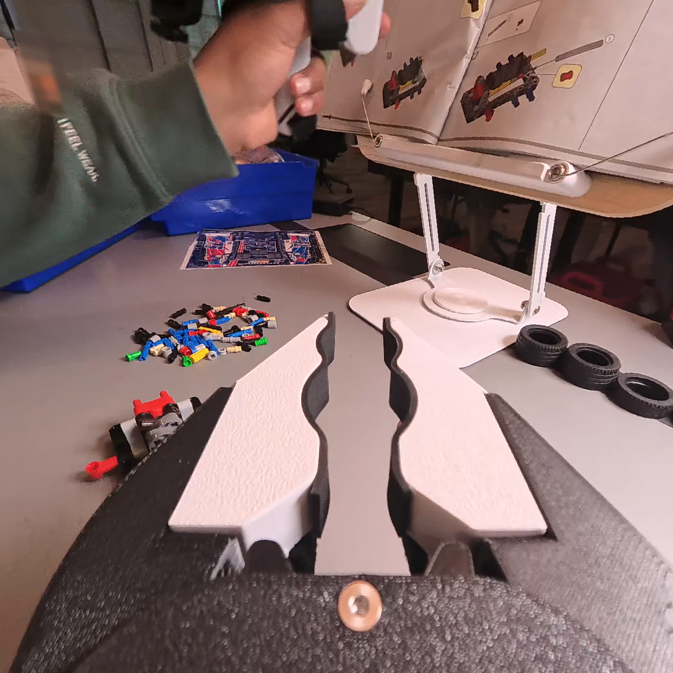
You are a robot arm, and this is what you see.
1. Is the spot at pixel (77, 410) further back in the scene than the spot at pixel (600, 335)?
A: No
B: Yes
A: No
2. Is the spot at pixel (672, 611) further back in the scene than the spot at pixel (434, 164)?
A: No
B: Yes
A: No
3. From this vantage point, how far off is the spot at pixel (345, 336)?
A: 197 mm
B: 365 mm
B: 365 mm
